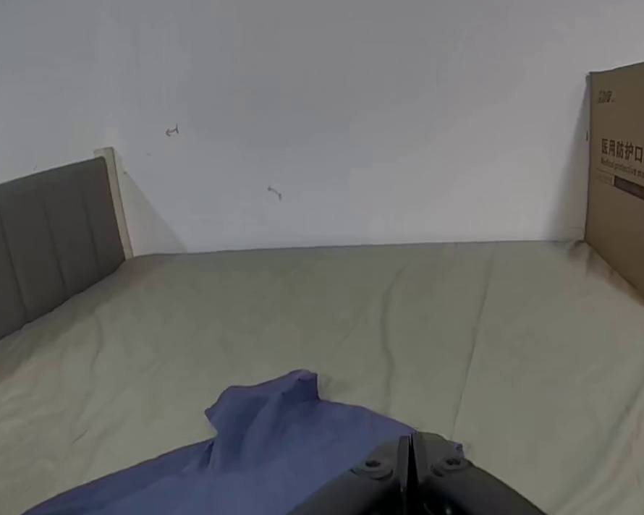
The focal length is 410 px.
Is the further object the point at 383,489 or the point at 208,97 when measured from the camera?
the point at 208,97

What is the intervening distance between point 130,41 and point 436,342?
4.301ft

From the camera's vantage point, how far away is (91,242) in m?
1.201

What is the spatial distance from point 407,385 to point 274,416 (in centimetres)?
18.4

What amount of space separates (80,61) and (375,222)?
1208mm

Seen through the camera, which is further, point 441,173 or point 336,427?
point 441,173

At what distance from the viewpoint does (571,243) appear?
3.299 ft

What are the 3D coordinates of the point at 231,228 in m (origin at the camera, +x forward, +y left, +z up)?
(1.302, 0.288, 0.089)

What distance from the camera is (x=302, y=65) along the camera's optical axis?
109.0 centimetres

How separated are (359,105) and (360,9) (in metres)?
0.275

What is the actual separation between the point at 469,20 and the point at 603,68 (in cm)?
40.5

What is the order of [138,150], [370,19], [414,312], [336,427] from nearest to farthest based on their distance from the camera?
[336,427] < [414,312] < [370,19] < [138,150]

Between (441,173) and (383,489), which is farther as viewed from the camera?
(441,173)

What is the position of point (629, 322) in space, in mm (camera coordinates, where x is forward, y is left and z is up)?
(583, -541, -119)

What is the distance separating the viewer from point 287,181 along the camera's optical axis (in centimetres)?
120.9

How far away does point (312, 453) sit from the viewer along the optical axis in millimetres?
443

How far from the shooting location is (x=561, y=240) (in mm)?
1048

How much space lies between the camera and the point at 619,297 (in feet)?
2.200

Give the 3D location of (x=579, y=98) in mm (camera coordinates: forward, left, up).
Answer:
(925, -689, 455)

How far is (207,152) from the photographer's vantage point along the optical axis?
1.240m

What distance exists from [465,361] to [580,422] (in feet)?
0.657

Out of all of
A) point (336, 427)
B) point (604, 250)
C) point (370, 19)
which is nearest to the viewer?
point (336, 427)

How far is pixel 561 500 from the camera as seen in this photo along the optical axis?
310mm
